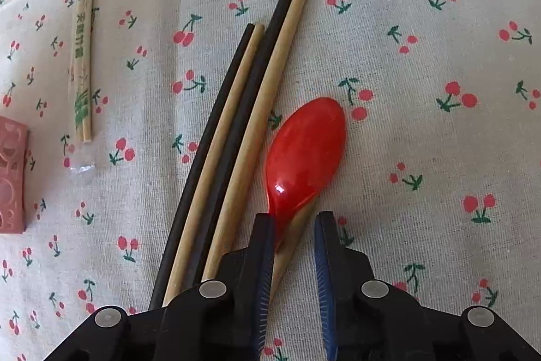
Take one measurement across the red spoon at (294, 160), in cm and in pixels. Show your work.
True span: about 2.5 cm
Endpoints: (273, 140), (324, 187)
Span in pixels = sqrt((324 - 273)^2 + (187 - 140)^2) = 69 px
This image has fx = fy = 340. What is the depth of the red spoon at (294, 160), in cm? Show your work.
Distance from the camera = focal length * true span / span in pixels = 340 * 2.5 / 69 = 12.3 cm
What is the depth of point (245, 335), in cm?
6.3
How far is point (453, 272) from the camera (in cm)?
11.2
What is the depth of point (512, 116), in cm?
12.0
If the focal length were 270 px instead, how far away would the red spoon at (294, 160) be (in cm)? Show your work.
Distance from the camera = focal length * true span / span in pixels = 270 * 2.5 / 69 = 9.8 cm
